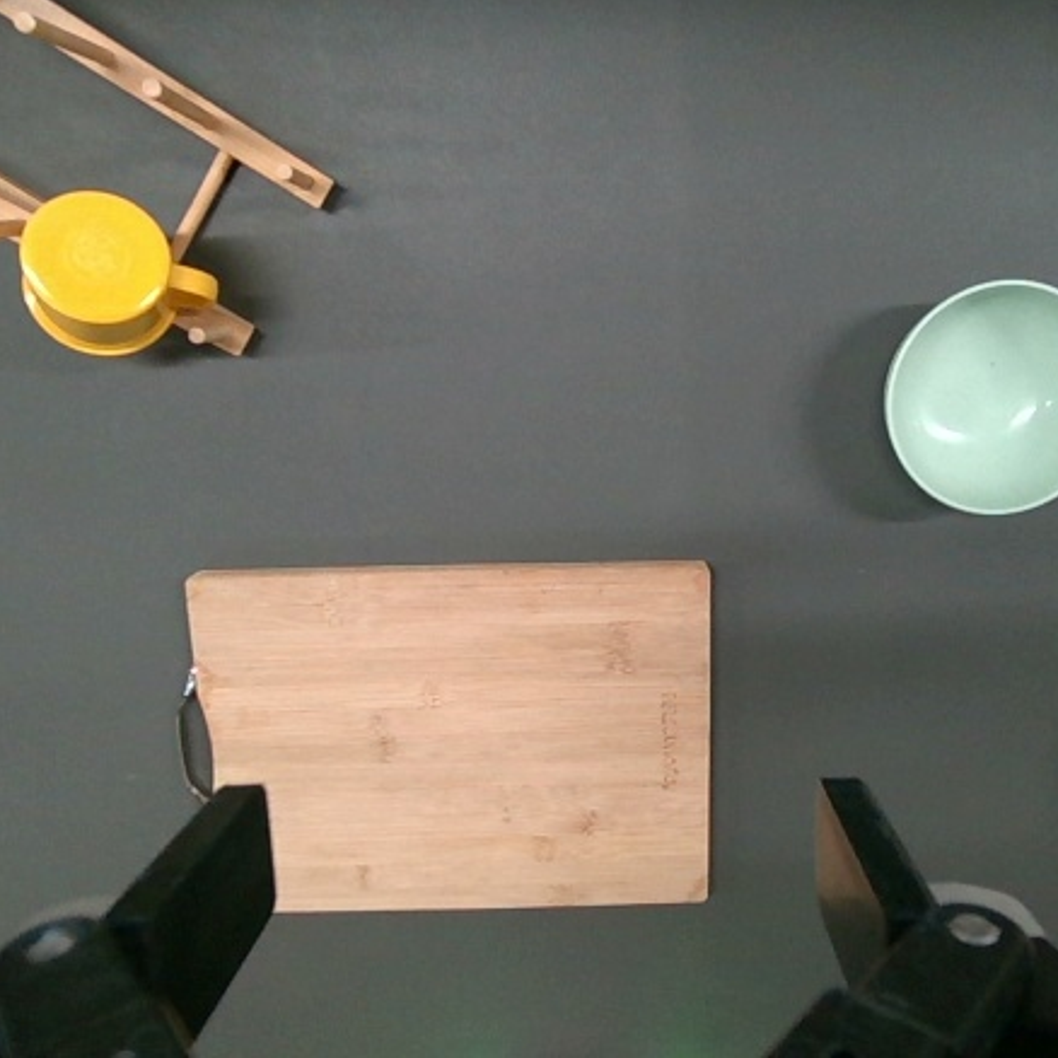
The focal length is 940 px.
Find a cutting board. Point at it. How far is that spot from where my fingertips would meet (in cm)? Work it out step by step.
Where the fingertips would meet: at (547, 842), depth ≈ 16.4 cm
Cutting board: at (467, 737), depth ≈ 60.8 cm
Forward = object depth - fingertip depth = 60.8 - 16.4 = 44.4 cm
Right of the fingertips ≈ -8.0 cm
Down from the fingertips ≈ 10.0 cm
Straight-line distance = sqrt(forward^2 + right^2 + down^2) = sqrt(44.4^2 + (-8.0)^2 + 10.0^2) = 46.2 cm
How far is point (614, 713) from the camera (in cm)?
60.7
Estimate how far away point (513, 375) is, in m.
0.576
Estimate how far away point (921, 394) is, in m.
0.570
